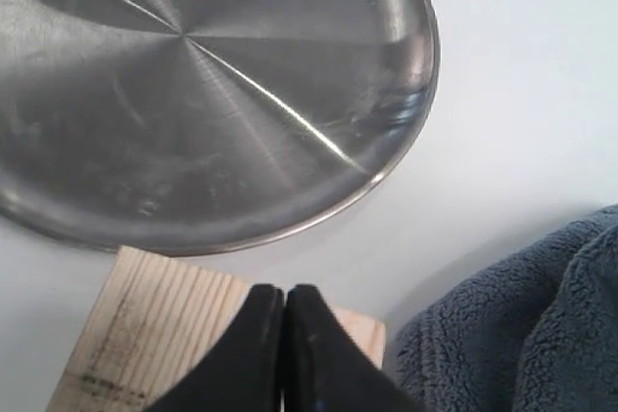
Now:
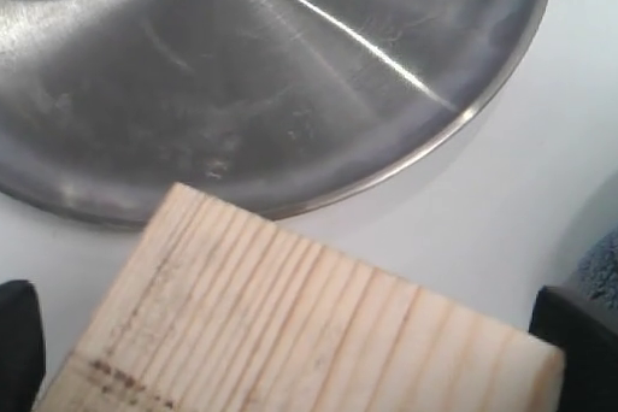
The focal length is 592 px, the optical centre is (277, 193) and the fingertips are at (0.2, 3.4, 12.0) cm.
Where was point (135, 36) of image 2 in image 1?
[103, 87]
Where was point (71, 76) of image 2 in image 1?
[44, 109]
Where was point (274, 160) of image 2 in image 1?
[194, 209]
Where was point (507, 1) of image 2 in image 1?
[394, 124]
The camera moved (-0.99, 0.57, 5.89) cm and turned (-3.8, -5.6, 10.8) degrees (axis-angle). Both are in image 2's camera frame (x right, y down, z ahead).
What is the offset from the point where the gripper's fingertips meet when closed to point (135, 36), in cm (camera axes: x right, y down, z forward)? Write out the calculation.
In image 1: (103, 87)
Lens distortion: small
With the camera's turn undone = (103, 87) rotated by (3.8, 5.6, -10.8) degrees = (142, 78)
Parallax in y = 78 − 36 = 42 px
Pixels from centre = 78 − 193 = -115 px
Depth = (focal length × move down − pixels from centre × move ahead) ÷ parallax = (592 × 0.57 − (-115) × 5.89) ÷ 42 = (337.44 − (-677.35)) ÷ 42 = 1014.79 ÷ 42 = 24.2 cm
Right of the camera = (x − centre x) × depth ÷ focal length = (135 − 277) × 24.2 ÷ 592 = -5.8 cm
Down from the camera = (y − centre y) × depth ÷ focal length = (36 − 193) × 24.2 ÷ 592 = -6.4 cm
Offset = (right, down, depth) − fingertips = (-5.8, -6.4, 24.2) − (0.2, 3.4, 12.0) = (-6.0, -9.8, 12.2) cm
Would closing now pinch that exact spot? no
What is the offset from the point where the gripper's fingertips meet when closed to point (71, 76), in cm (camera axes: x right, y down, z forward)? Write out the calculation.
In image 1: (44, 109)
Lens distortion: small
With the camera's turn undone = (44, 109) rotated by (3.8, 5.6, -10.8) degrees = (92, 111)
Parallax in y = 111 − 76 = 35 px
Pixels from centre = 111 − 193 = -82 px
Depth = (focal length × move down − pixels from centre × move ahead) ÷ parallax = (592 × 0.57 − (-82) × 5.89) ÷ 35 = (337.44 − (-482.98)) ÷ 35 = 820.42 ÷ 35 = 23.4 cm
Right of the camera = (x − centre x) × depth ÷ focal length = (71 − 277) × 23.4 ÷ 592 = -8.1 cm
Down from the camera = (y − centre y) × depth ÷ focal length = (76 − 193) × 23.4 ÷ 592 = -4.6 cm
Offset = (right, down, depth) − fingertips = (-8.1, -4.6, 23.4) − (0.2, 3.4, 12.0) = (-8.3, -8.0, 11.4) cm
Would closing now pinch that exact spot? no
